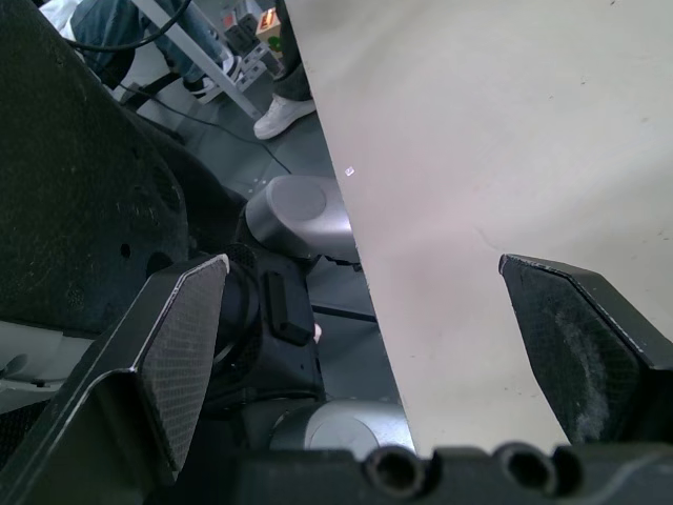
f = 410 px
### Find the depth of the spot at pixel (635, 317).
6.7 cm.

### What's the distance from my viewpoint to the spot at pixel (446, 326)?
16.2 cm.

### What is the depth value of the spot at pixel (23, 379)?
13.2 cm.

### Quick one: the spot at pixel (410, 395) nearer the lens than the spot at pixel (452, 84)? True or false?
True.

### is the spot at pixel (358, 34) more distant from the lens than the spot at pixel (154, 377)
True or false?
True.

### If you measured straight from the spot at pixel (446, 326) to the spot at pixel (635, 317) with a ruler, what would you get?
9.7 cm.

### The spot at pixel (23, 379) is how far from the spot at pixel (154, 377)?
10.2 cm.

